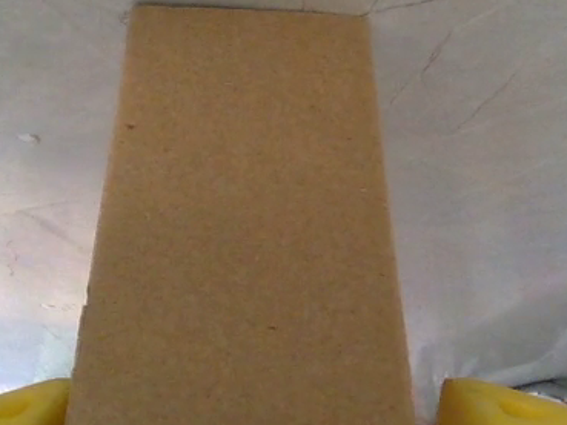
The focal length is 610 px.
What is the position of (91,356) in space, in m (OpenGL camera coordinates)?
(-0.024, -0.018, -0.074)

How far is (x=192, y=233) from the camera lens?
0.265 feet

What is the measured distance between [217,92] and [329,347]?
4.1 cm

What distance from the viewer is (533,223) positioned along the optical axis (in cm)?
17.2

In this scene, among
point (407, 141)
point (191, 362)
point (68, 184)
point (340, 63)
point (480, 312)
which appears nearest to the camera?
point (191, 362)

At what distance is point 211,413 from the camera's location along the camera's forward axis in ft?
0.234

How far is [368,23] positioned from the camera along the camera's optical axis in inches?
4.00

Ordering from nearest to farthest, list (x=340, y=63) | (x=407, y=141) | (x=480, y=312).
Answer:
(x=340, y=63), (x=407, y=141), (x=480, y=312)

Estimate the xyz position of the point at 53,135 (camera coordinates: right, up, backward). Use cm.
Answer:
(-5.3, 1.8, -13.7)

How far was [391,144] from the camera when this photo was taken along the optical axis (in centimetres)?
13.7

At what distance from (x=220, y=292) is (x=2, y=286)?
18.8cm

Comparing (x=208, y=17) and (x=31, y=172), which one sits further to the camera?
(x=31, y=172)

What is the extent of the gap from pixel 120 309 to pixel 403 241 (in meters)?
0.123

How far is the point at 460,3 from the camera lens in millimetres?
99

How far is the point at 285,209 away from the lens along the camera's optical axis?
0.274ft

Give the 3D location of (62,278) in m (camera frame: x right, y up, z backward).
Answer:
(-0.083, -0.025, -0.224)

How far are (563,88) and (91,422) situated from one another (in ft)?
0.338

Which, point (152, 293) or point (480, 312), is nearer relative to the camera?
point (152, 293)

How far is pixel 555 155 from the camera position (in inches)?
5.51

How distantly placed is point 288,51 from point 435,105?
4.1 centimetres

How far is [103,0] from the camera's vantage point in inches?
3.90

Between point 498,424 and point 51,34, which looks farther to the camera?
point 51,34
